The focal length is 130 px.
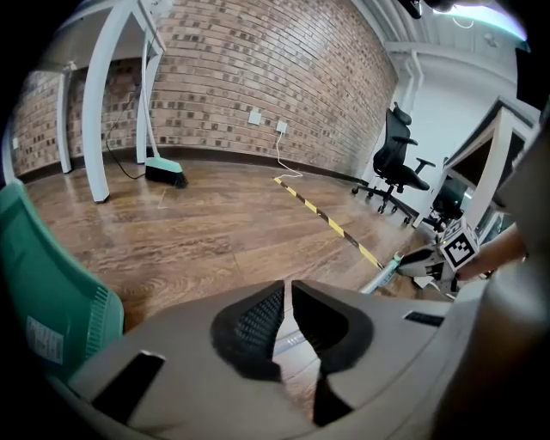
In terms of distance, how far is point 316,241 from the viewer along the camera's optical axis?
402 millimetres

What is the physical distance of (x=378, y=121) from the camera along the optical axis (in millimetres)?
1493

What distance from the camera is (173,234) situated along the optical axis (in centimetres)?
25.9

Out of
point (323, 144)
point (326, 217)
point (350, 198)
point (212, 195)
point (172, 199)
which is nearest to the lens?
point (172, 199)

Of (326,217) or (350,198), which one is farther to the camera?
(350,198)

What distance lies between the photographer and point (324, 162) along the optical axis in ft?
4.742

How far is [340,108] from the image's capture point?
108.9 centimetres

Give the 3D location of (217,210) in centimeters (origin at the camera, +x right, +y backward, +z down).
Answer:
(-20.4, -39.3, -1.9)

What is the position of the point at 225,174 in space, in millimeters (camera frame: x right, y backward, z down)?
(-313, -679, -231)

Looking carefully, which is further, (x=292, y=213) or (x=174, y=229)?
(x=292, y=213)

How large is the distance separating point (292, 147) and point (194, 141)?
813 millimetres

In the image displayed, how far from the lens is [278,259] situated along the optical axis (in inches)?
11.69

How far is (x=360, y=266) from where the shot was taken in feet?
1.140

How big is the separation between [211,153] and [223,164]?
0.417 ft

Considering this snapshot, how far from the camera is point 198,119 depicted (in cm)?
63.8

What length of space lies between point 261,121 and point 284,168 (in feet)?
1.545

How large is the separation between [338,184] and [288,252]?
1.311m
